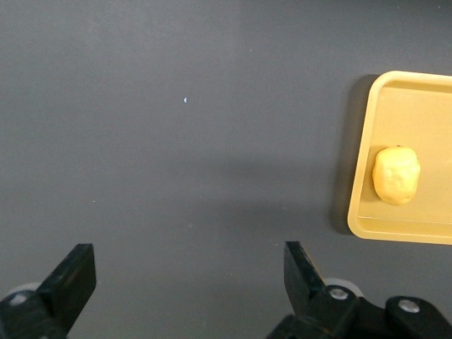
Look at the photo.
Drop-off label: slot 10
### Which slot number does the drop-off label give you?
The drop-off label gives slot 10.

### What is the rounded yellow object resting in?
The rounded yellow object is resting in a yellow tray.

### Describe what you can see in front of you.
A plain dark grey surface fills most of the view, with a yellow tray holding a lumpy, rounded yellow object on the right. My two black gripper fingers show along the bottom edge, and nothing is between them.

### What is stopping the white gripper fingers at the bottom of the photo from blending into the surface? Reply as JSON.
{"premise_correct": false, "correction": "The gripper fingers are black, not white."}

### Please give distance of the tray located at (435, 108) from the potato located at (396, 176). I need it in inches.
5.3 inches

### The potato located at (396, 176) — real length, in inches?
3.5 inches

